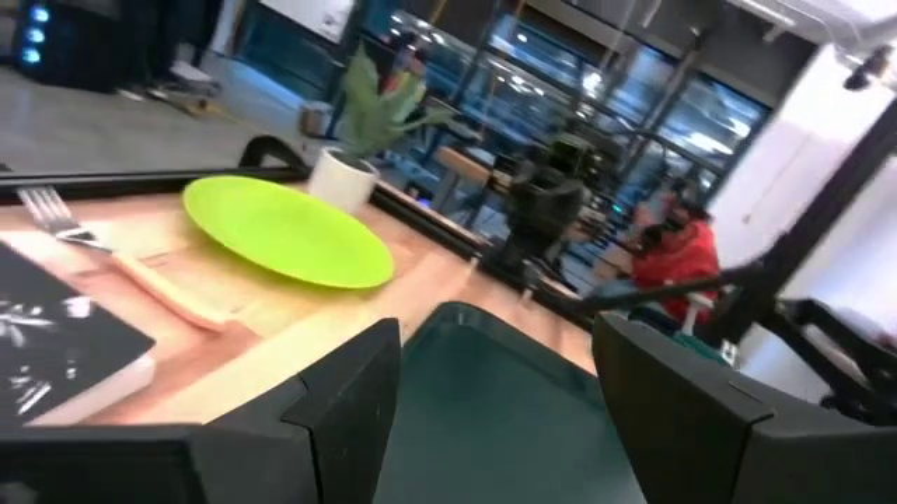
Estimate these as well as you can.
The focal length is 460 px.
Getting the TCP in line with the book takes 220 mm left and 85 mm down.
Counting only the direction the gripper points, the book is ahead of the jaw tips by 117 mm.
